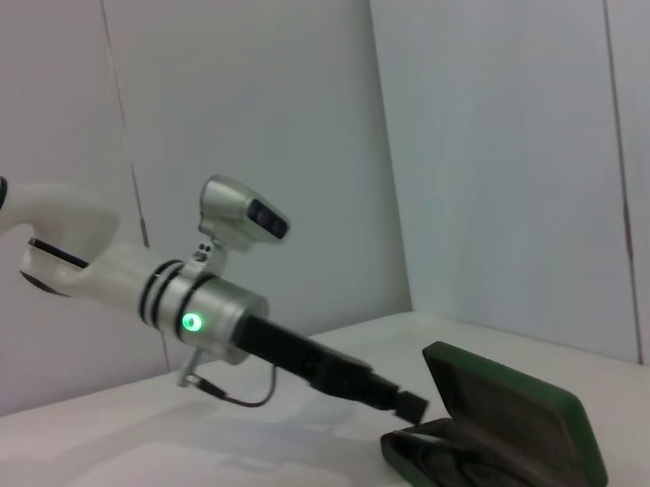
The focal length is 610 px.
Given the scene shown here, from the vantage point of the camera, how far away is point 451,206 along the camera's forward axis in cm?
84.3

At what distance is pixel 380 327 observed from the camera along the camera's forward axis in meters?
0.88

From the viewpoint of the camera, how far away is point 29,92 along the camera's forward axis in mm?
733

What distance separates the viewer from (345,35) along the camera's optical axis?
3.100 ft

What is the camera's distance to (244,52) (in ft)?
2.84

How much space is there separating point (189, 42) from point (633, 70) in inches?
21.47

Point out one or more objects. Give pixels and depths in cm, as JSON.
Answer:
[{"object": "case", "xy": [507, 427], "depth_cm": 40.2}]

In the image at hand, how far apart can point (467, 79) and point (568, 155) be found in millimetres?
181

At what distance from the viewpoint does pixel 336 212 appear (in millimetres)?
932

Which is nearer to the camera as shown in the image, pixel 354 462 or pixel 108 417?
pixel 354 462

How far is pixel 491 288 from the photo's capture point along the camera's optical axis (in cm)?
79.9

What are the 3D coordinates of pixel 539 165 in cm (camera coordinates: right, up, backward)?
(23.2, 8.9, -69.1)

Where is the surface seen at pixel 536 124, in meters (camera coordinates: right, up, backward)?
(0.226, 0.134, -0.686)

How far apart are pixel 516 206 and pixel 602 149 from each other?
13.7cm

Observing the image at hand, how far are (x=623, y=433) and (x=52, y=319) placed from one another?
0.62 m

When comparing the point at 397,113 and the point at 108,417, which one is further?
the point at 397,113

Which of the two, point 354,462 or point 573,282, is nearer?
point 354,462

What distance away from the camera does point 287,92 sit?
2.943 feet
